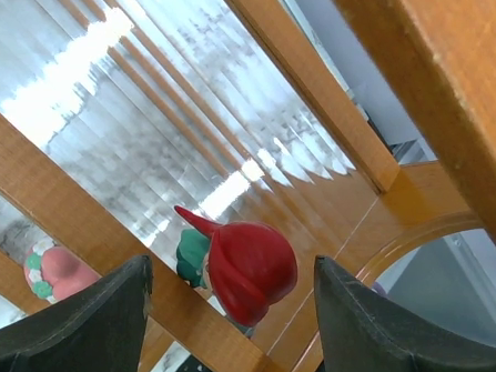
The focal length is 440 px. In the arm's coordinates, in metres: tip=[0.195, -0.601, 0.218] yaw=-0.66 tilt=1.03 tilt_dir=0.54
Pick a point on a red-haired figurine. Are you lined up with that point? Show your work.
Red-haired figurine: at (243, 261)
Going straight down, the gripper lands at: (231, 266)
Error right in the image ≈ 0.000 m
Error up in the image ≈ 0.003 m
Image right, in the arm's axes = (cos(yaw), sin(yaw)) = (cos(-0.66), sin(-0.66)) = (0.790, -0.613)
Image up, in the arm's axes = (-sin(yaw), cos(yaw)) = (0.613, 0.790)
Move = error right * image right + error up * image up = 0.000 * (0.790, -0.613) + 0.003 * (0.613, 0.790) = (0.002, 0.002) m
Goal = tip + move = (0.195, -0.601) + (0.002, 0.002) = (0.197, -0.599) m
Distance to move = sqrt(0.002^2 + 0.002^2) = 0.003 m
Lined up (within 0.02 m)? 0.003 < 0.02, so yes
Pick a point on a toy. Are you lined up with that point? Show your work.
Toy: at (56, 273)
Going straight down, the gripper lands at: (231, 266)
Error right in the image ≈ -0.043 m
Error up in the image ≈ -0.008 m
Image right, in the arm's axes = (cos(yaw), sin(yaw)) = (cos(-0.66), sin(-0.66)) = (0.790, -0.613)
Image up, in the arm's axes = (-sin(yaw), cos(yaw)) = (0.613, 0.790)
Move = error right * image right + error up * image up = -0.043 * (0.790, -0.613) + (-0.008) * (0.613, 0.790) = (-0.039, 0.020) m
Goal = tip + move = (0.195, -0.601) + (-0.039, 0.020) = (0.156, -0.581) m
Distance to move = sqrt((-0.039)^2 + 0.020^2) = 0.044 m
Lined up (within 0.02 m)? 0.044 >= 0.02, so no
